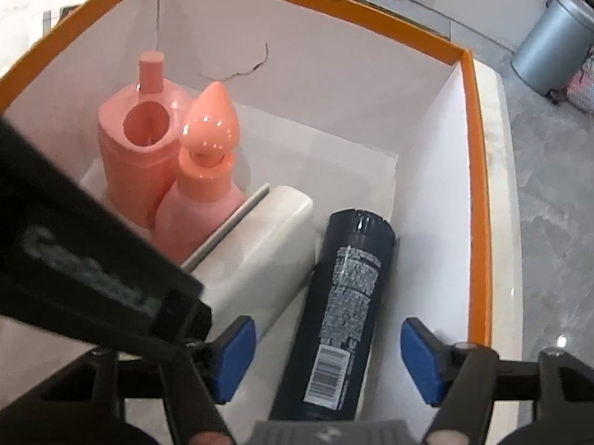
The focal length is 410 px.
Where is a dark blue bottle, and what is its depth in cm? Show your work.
Location: (336, 298)
Edge pixels: (302, 310), (374, 332)
Span in pixels = √((374 − 302)² + (332 − 310)²) = 75 px
True span ≈ 4.1 cm
Depth = focal length × true span / span in pixels = 410 × 4.1 / 75 = 22.4 cm
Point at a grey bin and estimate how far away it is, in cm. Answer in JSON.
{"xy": [558, 39], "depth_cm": 119.5}
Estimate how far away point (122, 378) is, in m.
0.078
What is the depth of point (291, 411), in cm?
18.2
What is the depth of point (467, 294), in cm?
14.9
